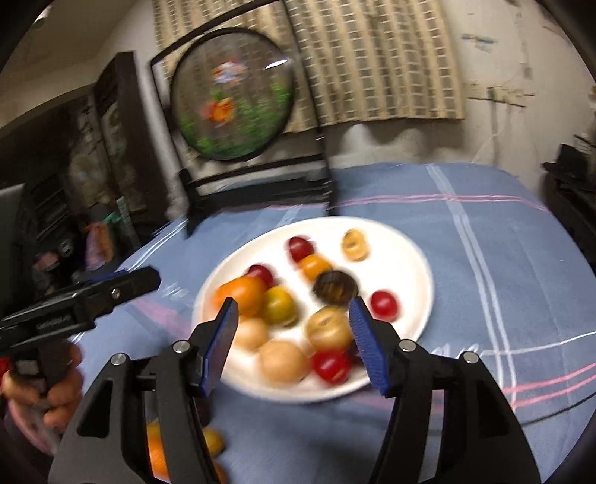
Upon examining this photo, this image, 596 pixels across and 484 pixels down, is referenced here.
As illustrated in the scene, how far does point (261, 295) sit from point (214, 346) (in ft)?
0.430

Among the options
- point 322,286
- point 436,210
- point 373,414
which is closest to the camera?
point 373,414

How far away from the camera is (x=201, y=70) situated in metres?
0.343

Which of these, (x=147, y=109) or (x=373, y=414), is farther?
(x=147, y=109)

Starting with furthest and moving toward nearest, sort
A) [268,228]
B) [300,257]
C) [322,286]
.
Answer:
1. [268,228]
2. [300,257]
3. [322,286]

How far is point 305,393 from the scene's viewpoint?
0.137m

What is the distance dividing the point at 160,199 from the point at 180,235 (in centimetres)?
117.9

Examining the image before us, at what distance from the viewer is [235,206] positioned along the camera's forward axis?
511mm

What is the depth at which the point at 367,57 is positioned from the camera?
635mm

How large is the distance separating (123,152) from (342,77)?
4.997 ft

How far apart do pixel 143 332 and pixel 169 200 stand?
1.488m

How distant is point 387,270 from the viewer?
9.92 inches

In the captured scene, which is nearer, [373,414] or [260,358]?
[373,414]

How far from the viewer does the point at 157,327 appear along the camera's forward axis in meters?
0.266

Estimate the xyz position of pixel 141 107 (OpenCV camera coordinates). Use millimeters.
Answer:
(-1077, -950, 1124)

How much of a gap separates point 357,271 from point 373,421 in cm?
17.8

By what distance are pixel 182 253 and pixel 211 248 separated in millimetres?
83

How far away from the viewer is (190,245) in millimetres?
448

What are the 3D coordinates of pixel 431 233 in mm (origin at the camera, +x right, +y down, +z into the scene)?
(189, -13, 279)

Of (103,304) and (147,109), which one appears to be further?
(147,109)

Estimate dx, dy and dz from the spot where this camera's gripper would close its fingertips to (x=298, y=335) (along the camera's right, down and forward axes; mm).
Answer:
(2, 56, 86)

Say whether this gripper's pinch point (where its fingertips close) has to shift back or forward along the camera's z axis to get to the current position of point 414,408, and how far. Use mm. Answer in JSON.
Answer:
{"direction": "back", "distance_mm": 85}

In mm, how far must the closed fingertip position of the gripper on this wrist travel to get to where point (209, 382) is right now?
73

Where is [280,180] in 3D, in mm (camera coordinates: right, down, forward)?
(-30, -128, 459)

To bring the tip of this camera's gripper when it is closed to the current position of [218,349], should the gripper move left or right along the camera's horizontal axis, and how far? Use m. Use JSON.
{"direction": "left", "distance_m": 0.032}

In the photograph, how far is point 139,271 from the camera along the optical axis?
128mm

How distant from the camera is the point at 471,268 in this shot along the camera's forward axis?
0.686ft
